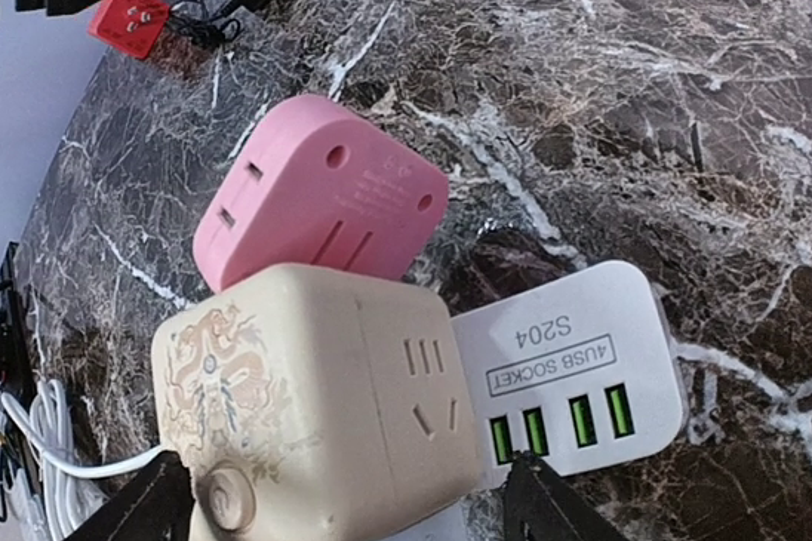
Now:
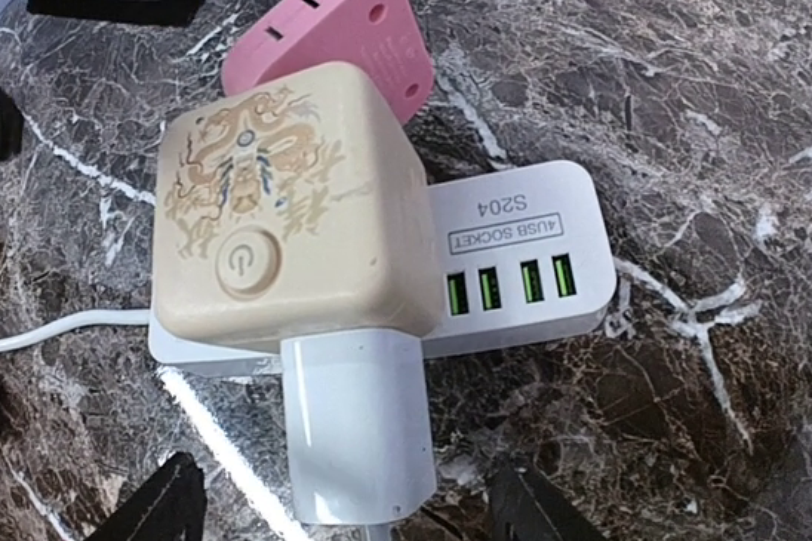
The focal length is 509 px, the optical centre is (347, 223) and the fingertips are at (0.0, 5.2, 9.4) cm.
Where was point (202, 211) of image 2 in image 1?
[189, 438]
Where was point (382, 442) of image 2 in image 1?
out of view
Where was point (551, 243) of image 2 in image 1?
[603, 373]
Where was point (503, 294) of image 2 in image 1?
[550, 439]
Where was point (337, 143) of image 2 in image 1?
[282, 381]
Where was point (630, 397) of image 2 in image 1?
[719, 511]
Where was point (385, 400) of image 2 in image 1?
out of view
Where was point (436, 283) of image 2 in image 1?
[458, 459]
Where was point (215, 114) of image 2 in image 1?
[183, 331]
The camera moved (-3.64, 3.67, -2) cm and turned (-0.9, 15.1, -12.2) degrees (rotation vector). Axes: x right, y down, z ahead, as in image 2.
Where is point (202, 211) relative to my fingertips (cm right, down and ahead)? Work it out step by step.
Same point in image 1: (189, 438)
Lens distortion: large, but it mostly cancels out here
Corrected for the turn = (189, 438) rotated by (0.9, -15.1, 12.2) degrees = (-23, 400)
Disparity in x = -23 - 202 = -225 px
Pixels from centre = -23 - 347 = -370 px
Depth = (focal length * move right - pixels from centre * move ahead) / disparity = (509 * (-3.64) - (-370) * (-2)) / (-225) = (-1852.76 - 740) / (-225) = -2592.76 / (-225) = 11.5 cm
Right of the camera = (x - centre x) * depth / focal length = (202 - 347) * 11.5 / 509 = -3.3 cm
Down from the camera = (y - centre y) * depth / focal length = (211 - 223) * 11.5 / 509 = -0.3 cm
Offset = (right, down, depth) - fingertips = (-3.3, -0.3, 11.5) - (0.0, 5.2, 9.4) = (-3.3, -5.5, 2.1) cm
If I closed now, would that point be between the fingertips? no
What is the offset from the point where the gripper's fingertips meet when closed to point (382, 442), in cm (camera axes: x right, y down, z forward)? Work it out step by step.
Same point in image 1: out of view, so can't triangulate
Depth ~ 9.4 cm
Right of the camera ~ 0.7 cm
Down from the camera ~ 4.3 cm
Offset = (right, down, depth) - fingertips = (0.7, 4.3, 9.4) - (0.0, 5.2, 9.4) = (0.7, -0.9, 0.0) cm
If I closed now, would that point be between the fingertips? yes
